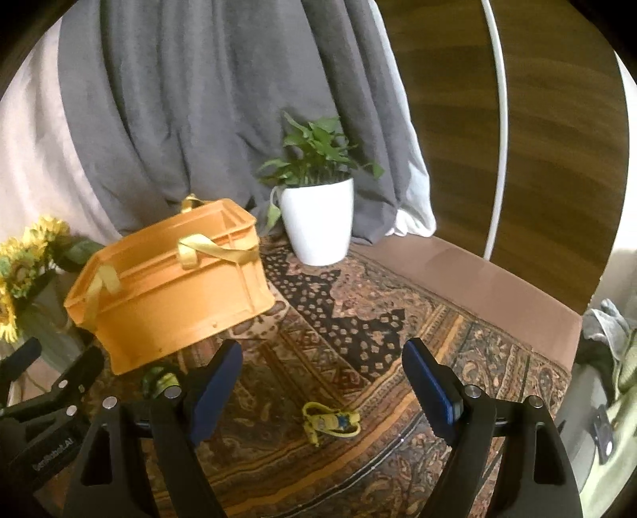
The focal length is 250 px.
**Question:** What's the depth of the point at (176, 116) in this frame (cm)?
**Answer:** It's roughly 32.9 centimeters from the lens.

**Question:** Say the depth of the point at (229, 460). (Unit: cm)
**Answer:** Depth: 17.8 centimeters.

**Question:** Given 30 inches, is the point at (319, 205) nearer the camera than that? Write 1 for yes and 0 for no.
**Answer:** 1

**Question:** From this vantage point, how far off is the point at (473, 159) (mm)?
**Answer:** The point at (473, 159) sits about 371 millimeters away.

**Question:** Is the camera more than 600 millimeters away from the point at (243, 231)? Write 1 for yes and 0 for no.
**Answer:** 0

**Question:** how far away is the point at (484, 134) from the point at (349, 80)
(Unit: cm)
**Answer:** Approximately 26.6 centimeters.

